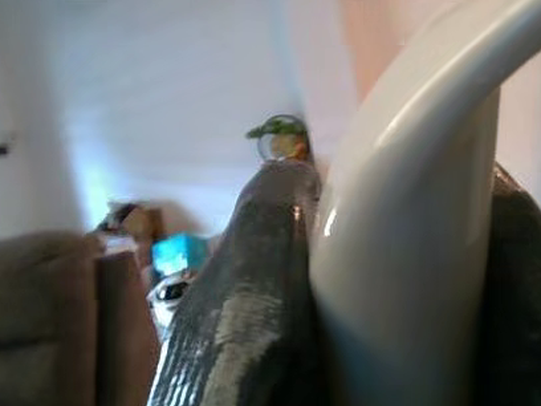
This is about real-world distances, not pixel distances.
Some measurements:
How far is point column 491, row 288 away from point column 407, row 291? Roughly is fine. Spell it out.
One centimetre

At what distance from the camera does point column 491, row 288 appear? Roughly is fine. Spell it out.
Six centimetres

From the camera, how far is point column 447, row 342? Roughly is fine. Spell it out.
Six centimetres

